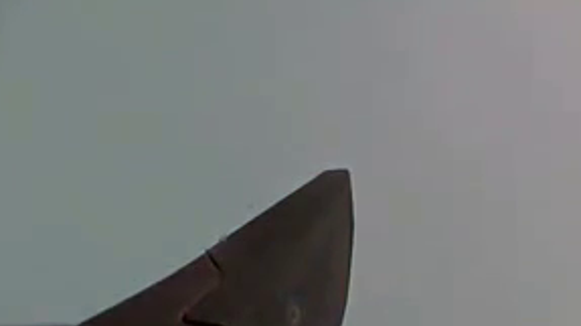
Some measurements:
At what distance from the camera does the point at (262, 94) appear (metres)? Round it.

Roughly 0.27 metres.

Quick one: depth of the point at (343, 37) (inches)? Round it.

Roughly 11 inches.

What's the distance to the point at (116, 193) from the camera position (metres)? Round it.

Roughly 0.27 metres.

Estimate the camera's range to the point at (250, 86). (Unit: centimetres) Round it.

Roughly 28 centimetres.

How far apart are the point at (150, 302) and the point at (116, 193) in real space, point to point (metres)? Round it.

Roughly 0.20 metres.

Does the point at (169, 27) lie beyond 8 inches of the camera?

Yes.

